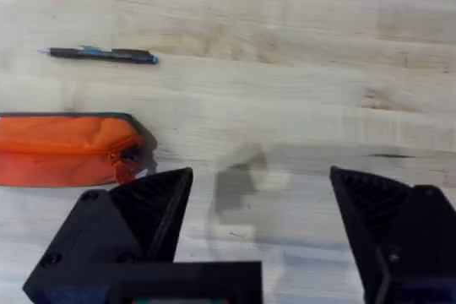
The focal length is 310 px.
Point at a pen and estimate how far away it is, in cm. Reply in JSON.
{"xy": [119, 55], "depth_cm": 38.5}
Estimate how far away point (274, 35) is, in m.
0.397
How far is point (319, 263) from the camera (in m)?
0.379
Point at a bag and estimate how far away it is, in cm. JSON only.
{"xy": [49, 150], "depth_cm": 29.7}
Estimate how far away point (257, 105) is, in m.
0.391
